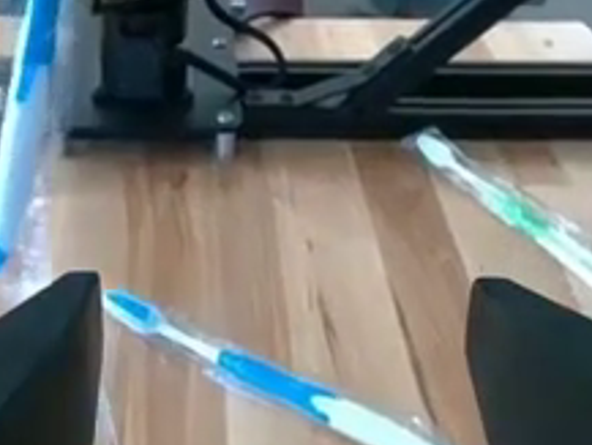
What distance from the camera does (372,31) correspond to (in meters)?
0.707

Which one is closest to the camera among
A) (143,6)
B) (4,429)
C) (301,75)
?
(4,429)

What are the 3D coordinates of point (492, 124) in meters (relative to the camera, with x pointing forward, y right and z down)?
(0.591, 0.127, -0.065)

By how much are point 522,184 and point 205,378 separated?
25.1 centimetres

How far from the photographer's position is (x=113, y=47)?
21.03 inches

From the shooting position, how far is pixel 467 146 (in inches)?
23.11

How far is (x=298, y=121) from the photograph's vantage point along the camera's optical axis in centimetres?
57.2

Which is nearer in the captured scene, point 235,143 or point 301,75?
point 235,143

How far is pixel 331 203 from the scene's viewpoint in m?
0.526

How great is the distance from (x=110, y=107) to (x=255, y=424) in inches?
9.81

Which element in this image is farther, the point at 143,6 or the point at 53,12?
the point at 143,6

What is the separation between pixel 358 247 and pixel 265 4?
1350 millimetres

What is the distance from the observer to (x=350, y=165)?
22.03 inches

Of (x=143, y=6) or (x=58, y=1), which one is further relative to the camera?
(x=143, y=6)

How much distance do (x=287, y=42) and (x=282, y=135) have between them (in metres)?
0.136

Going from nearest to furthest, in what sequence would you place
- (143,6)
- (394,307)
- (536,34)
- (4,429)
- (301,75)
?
1. (4,429)
2. (394,307)
3. (143,6)
4. (301,75)
5. (536,34)

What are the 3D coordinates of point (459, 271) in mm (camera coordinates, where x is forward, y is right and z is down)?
(486, 86, 26)

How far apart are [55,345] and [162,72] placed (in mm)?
478

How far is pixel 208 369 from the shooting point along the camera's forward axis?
41.2cm

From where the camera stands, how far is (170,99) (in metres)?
0.560

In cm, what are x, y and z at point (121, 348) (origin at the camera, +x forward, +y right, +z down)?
(42.0, -8.4, 6.0)

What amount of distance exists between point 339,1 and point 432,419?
1549 millimetres

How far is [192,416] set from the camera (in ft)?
1.282
